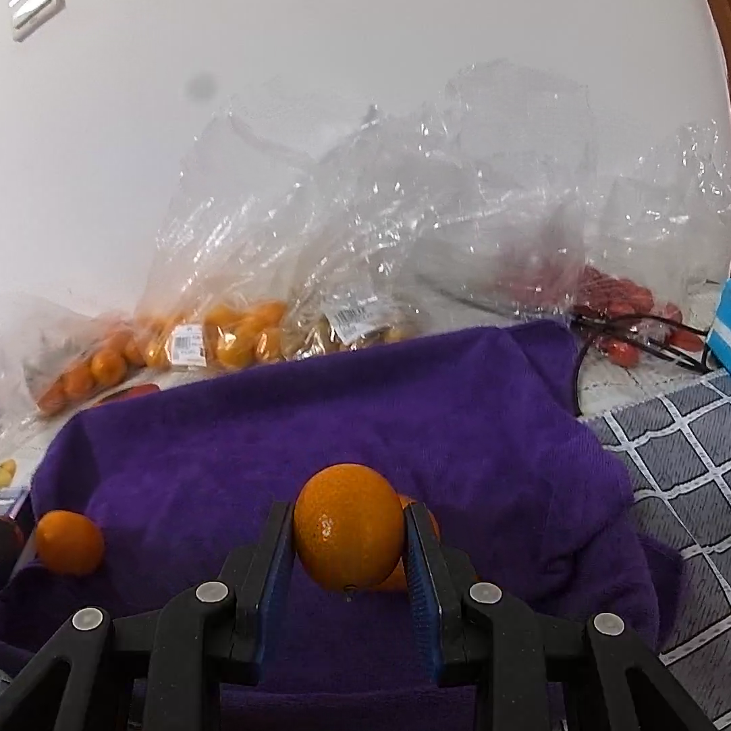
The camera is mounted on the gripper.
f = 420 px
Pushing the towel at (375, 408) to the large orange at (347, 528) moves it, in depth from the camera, closer
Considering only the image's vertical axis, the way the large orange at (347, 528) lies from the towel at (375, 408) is down.
